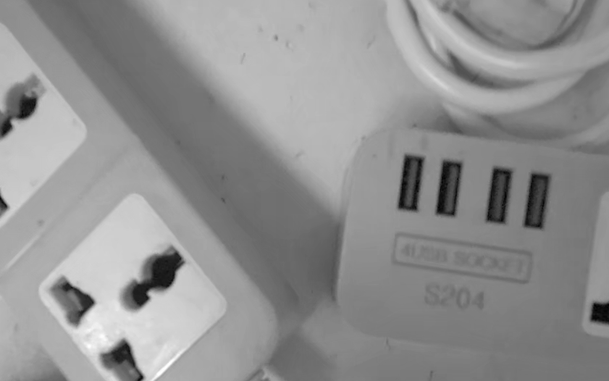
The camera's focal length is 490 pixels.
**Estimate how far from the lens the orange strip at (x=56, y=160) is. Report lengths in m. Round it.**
~0.12 metres

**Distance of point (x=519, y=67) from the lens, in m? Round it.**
~0.13 metres

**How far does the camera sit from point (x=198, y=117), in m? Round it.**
~0.15 metres

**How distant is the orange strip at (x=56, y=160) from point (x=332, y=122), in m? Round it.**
~0.08 metres

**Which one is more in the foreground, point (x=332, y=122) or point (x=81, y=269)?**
point (x=81, y=269)

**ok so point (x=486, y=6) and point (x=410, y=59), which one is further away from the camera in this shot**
point (x=410, y=59)

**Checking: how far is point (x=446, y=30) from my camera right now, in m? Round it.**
~0.14 metres

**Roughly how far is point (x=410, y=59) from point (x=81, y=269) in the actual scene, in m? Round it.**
~0.10 metres

